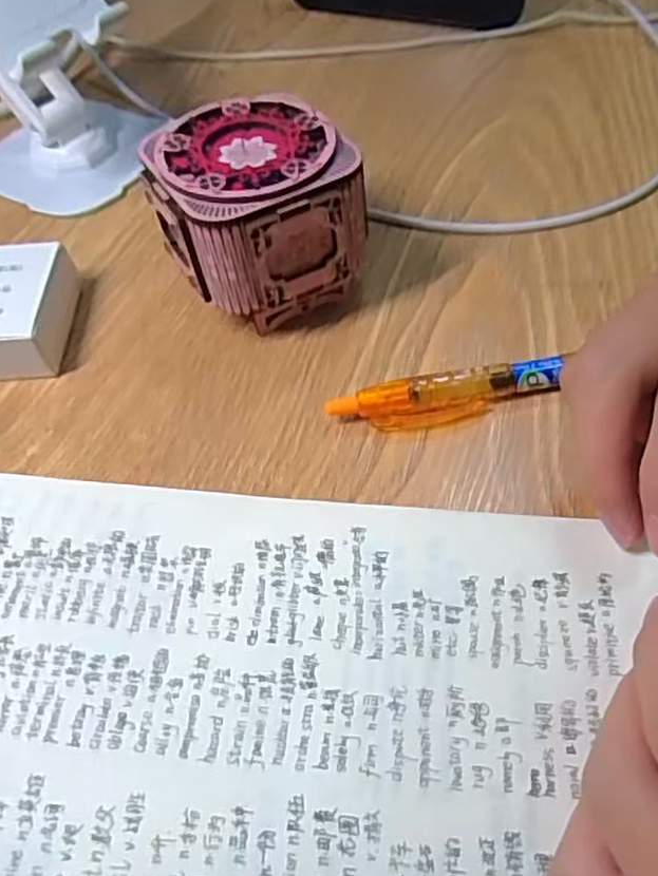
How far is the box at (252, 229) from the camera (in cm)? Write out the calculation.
Opposite edges: (261, 96), (261, 333)
Real size ≈ 9.1 cm
Size in the image = 333 − 96 = 237 px
Focal length ≈ 690 px
Depth = focal length × real size / size in the image = 690 × 9.1 / 237 = 26.5 cm
